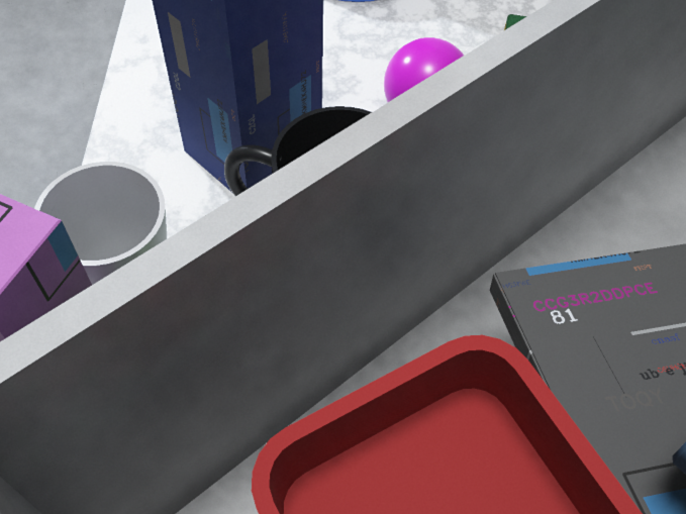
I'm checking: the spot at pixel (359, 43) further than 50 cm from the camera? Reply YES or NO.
YES
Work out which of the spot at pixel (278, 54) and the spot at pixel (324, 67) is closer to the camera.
the spot at pixel (278, 54)
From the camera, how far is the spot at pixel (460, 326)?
50.3 cm
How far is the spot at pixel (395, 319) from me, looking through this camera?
46.3 cm
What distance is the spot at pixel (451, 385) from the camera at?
32.7 cm
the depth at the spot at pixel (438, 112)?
31.8 cm
